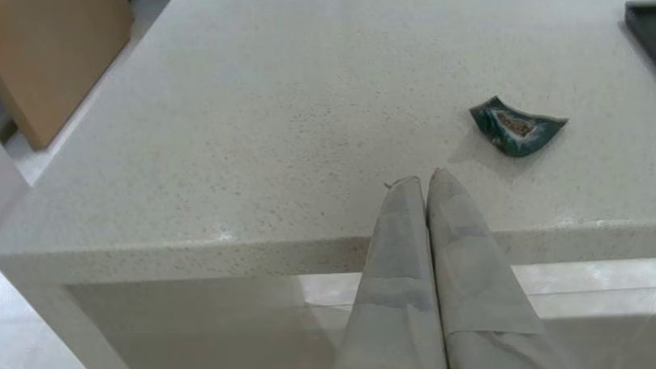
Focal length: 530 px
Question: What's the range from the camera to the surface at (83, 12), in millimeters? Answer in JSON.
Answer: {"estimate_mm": 2697}

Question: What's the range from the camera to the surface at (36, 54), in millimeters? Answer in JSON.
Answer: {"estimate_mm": 2266}

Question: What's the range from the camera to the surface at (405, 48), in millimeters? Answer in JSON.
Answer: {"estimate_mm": 597}

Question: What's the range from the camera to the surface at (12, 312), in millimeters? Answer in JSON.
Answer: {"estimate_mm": 1615}

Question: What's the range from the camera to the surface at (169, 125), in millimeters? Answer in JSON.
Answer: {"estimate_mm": 522}

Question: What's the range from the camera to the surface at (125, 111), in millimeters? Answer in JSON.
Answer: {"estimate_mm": 553}

